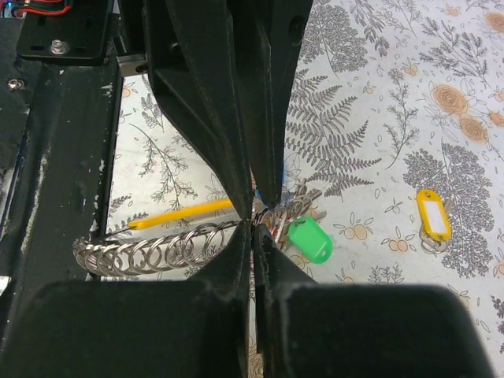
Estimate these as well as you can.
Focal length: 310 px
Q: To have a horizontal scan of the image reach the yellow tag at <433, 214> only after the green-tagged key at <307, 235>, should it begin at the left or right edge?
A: left
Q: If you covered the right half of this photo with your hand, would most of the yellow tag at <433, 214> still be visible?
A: no
